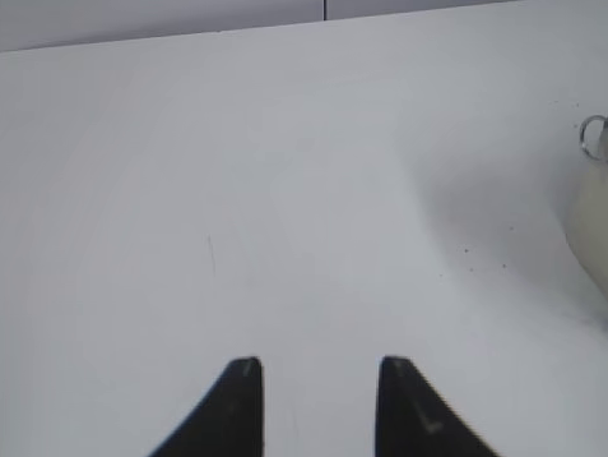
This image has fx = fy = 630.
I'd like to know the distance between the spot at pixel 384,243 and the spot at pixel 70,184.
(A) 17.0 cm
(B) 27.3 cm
B
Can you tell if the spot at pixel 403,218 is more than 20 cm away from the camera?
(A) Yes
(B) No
A
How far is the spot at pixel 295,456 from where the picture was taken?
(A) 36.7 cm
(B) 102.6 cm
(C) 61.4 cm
A
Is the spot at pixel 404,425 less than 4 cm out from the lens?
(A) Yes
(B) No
B
